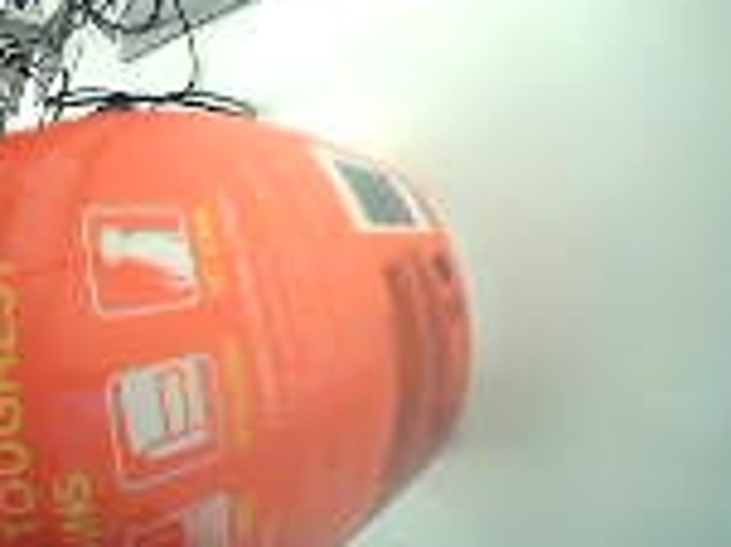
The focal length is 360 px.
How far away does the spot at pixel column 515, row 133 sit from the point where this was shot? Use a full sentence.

The spot at pixel column 515, row 133 has a depth from the camera of 4.8 inches.

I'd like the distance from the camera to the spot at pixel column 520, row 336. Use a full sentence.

The depth of the spot at pixel column 520, row 336 is 5.0 inches.

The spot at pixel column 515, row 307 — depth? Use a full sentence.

From the viewpoint of this photo, the spot at pixel column 515, row 307 is 5.0 inches away.

